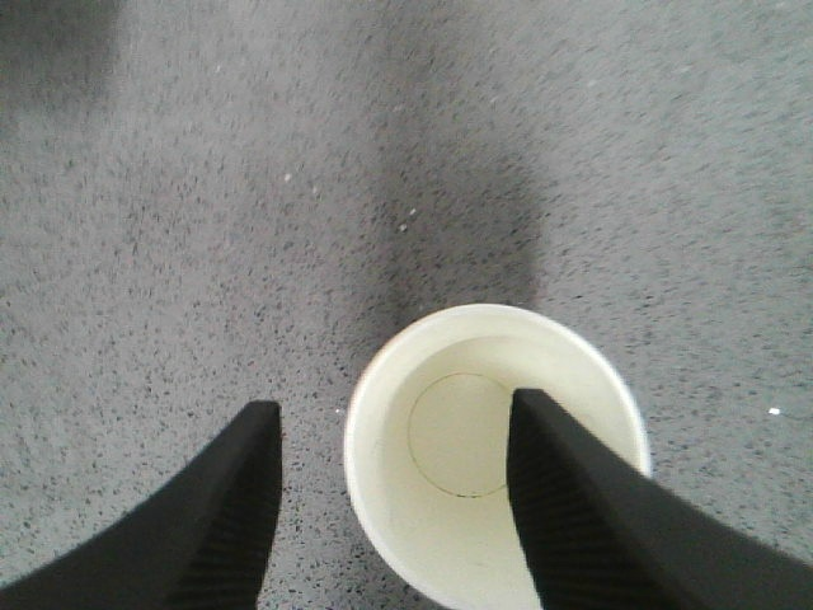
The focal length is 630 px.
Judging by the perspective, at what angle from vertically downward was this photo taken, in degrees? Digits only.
12
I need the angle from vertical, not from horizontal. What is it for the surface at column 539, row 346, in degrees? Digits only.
31
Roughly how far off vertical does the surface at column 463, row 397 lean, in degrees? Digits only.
81
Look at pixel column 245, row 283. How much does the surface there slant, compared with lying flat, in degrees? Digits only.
0
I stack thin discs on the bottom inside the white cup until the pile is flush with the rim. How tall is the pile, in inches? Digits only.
5
